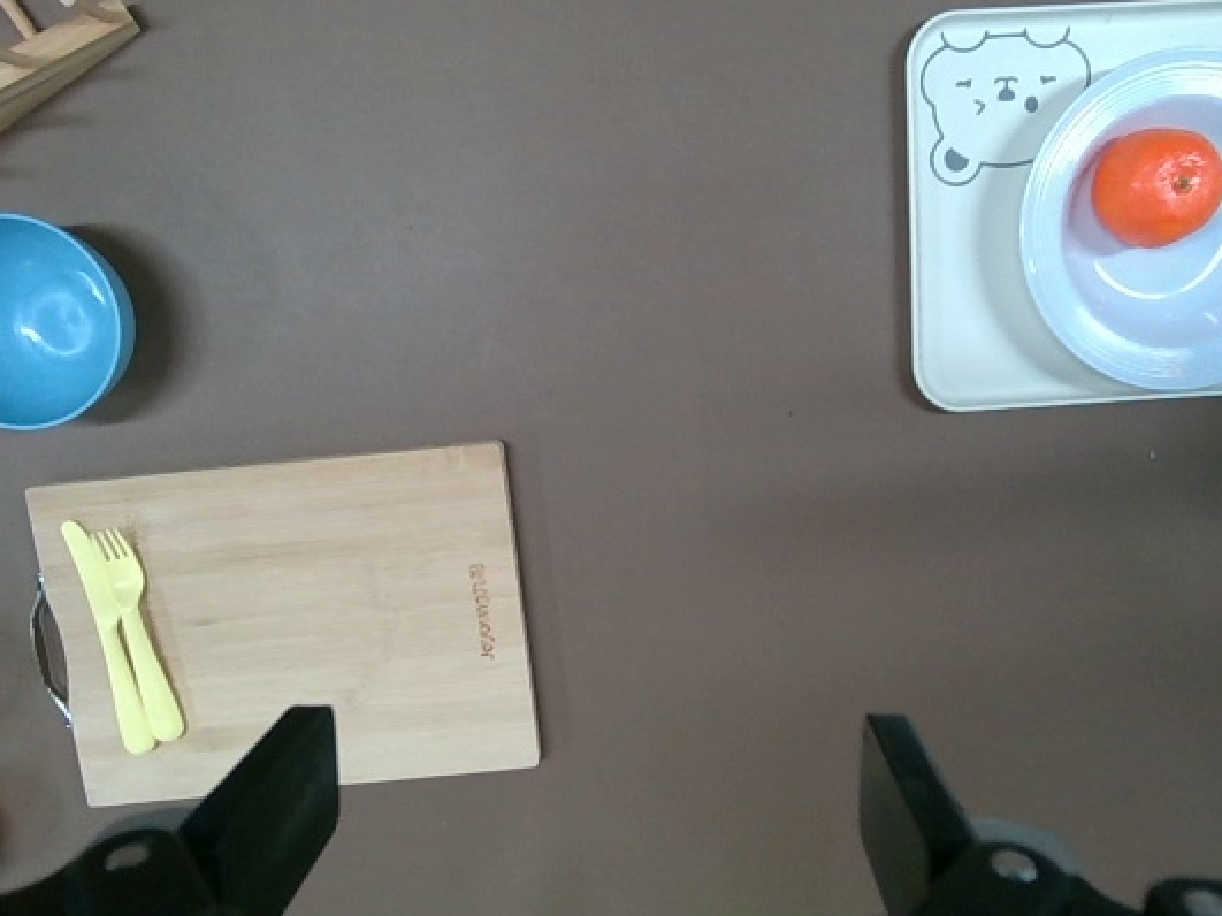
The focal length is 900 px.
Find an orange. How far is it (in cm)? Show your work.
Position in the image: (1158, 176)
Edges: (1158, 130), (1158, 245)
Size in the image = 245 - 130 = 115 px
Actual size ~ 7.2 cm
Distance from the camera = focal length * actual size / size in the image = 900 * 7.2 / 115 = 56.3 cm
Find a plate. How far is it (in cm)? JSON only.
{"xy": [1184, 314], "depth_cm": 61.9}
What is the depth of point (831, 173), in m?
0.605
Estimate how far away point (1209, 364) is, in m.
0.621
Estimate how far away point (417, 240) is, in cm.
60.5
